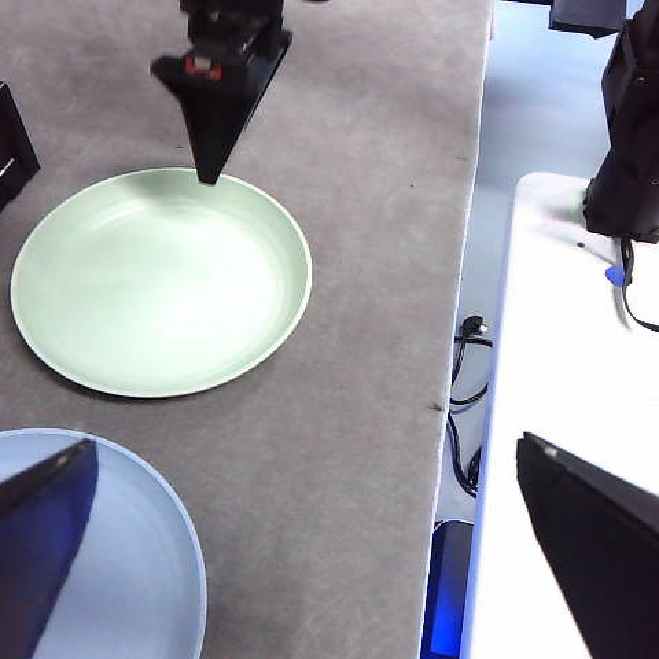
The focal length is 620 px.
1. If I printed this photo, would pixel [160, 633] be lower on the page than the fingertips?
yes
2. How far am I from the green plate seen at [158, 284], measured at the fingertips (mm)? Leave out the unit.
337
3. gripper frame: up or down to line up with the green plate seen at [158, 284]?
down
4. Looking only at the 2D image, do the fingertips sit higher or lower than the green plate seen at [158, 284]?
lower
